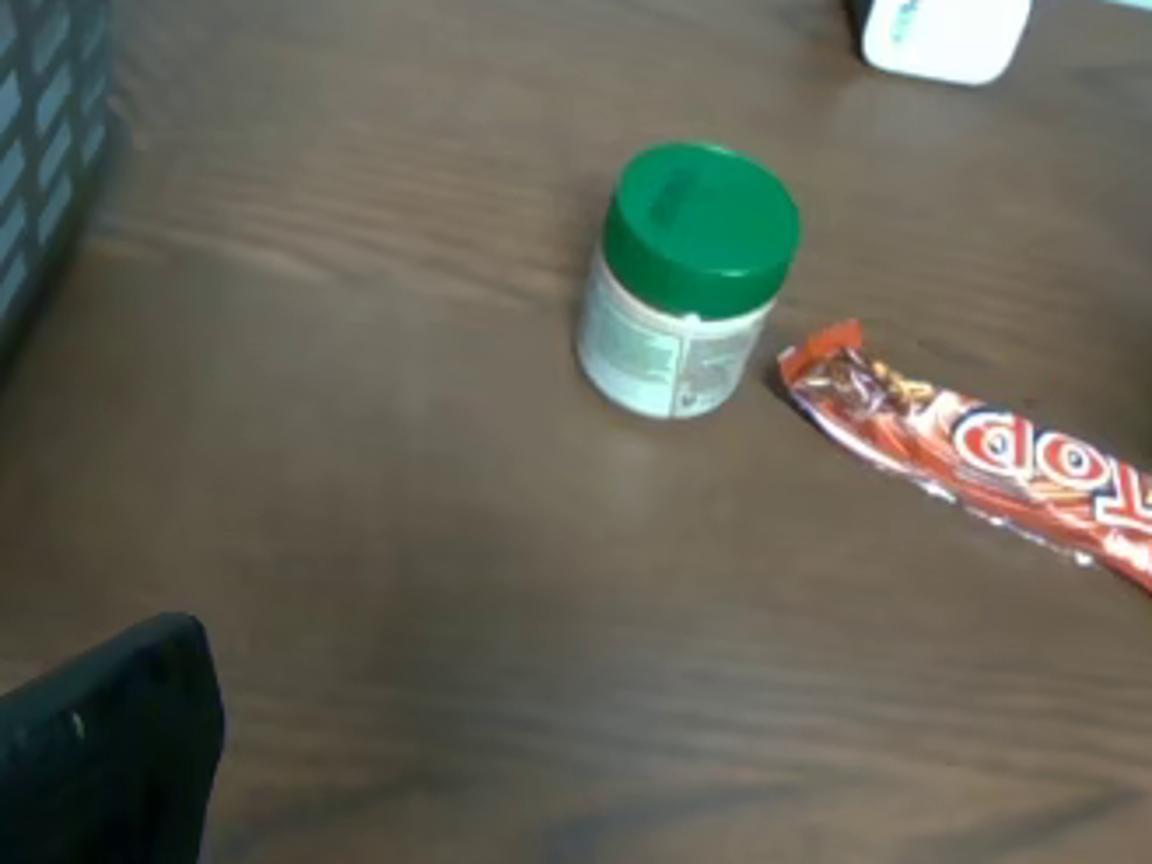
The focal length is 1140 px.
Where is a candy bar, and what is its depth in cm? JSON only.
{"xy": [968, 449], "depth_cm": 43.4}
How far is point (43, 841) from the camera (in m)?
0.076
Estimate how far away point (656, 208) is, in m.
0.377
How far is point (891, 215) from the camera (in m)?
0.542
